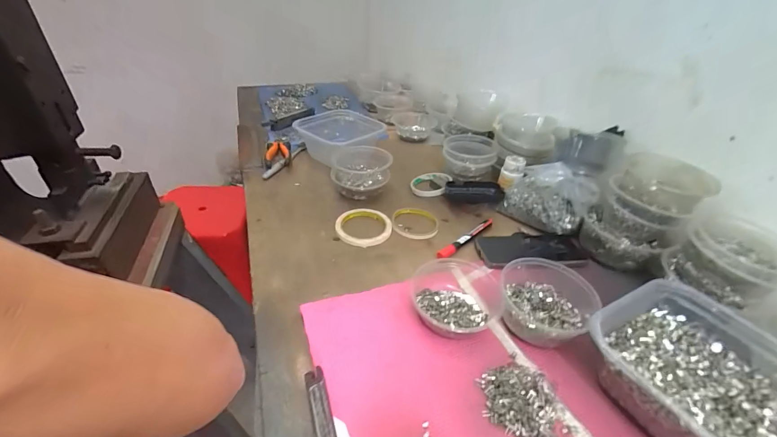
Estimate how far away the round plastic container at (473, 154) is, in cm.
76.0
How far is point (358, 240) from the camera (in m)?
0.595
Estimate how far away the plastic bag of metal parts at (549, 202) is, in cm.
60.7
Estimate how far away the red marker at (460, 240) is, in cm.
58.5
